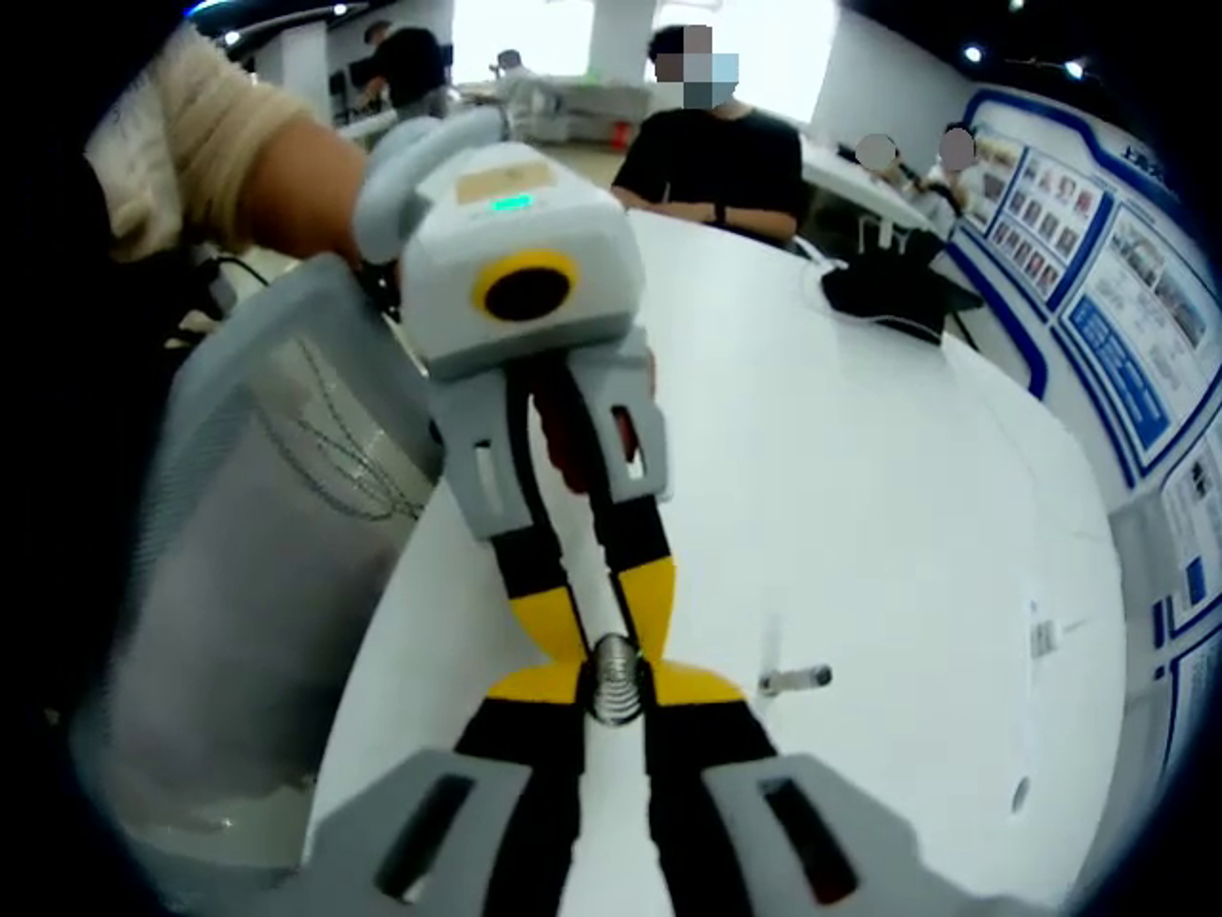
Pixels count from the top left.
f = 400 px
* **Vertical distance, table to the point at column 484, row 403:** 11.5 cm
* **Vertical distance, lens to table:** 22.9 cm
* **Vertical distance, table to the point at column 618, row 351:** 13.0 cm
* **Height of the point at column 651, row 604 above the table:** 8.8 cm
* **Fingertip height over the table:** 9.1 cm
